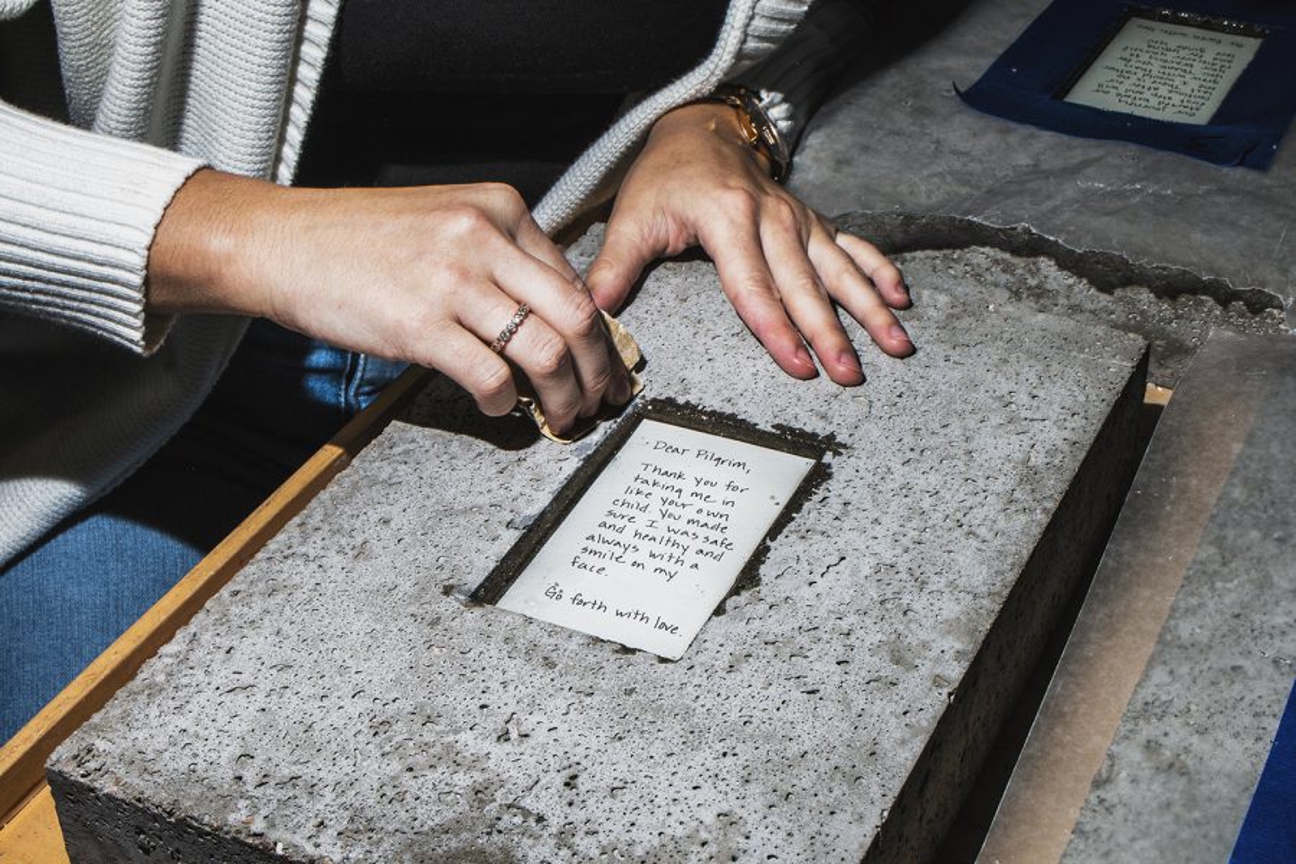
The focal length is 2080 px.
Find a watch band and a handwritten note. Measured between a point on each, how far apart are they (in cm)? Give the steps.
Watch band: pixel (756, 127), depth ≈ 93.8 cm
Handwritten note: pixel (658, 537), depth ≈ 75.4 cm
Difference across the image ≈ 18.1 cm
Depth difference = 93.8 - 75.4 = 18.4 cm
Distance = √(difference across the image² + depth difference²) = √(18.1² + 18.4²) = 25.8 cm
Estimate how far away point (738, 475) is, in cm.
77.7
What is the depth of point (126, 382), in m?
0.850
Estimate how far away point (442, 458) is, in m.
0.798
